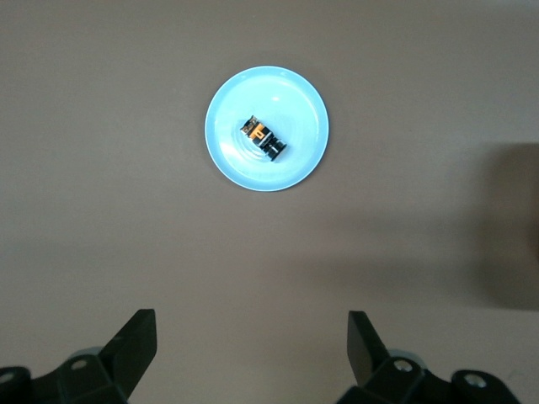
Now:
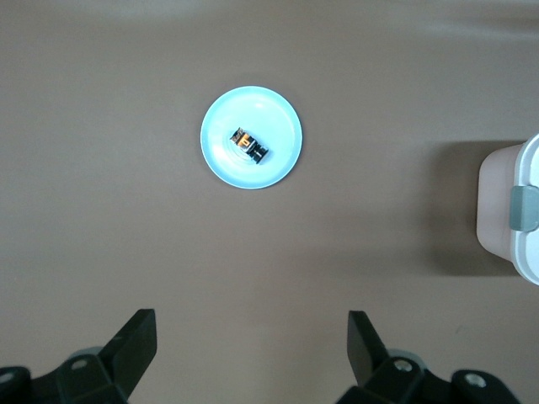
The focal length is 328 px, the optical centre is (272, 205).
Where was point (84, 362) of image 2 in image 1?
on the gripper
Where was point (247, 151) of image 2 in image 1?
[260, 145]
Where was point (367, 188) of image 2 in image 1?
[405, 196]
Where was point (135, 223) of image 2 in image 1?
[124, 226]
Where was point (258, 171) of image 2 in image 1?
[272, 170]
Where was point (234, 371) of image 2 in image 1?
out of view
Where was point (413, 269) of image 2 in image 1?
[458, 298]
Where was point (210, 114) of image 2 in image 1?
[218, 99]
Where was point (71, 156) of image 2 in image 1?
[53, 144]
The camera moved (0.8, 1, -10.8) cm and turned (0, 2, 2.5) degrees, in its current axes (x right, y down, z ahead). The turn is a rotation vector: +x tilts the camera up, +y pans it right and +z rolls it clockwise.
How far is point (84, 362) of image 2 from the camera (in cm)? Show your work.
Match in image 1: it moves with the camera, so can't triangulate
Depth ≈ 10.6 cm
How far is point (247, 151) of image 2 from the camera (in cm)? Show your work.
Match in image 1: (260, 145)
Lens distortion: small
Corrected for the turn = (260, 145) rotated by (0, -2, -2.5) degrees = (246, 146)
Parallax in y = 146 - 151 = -5 px, too small to triangulate
Depth ≈ 57.9 cm
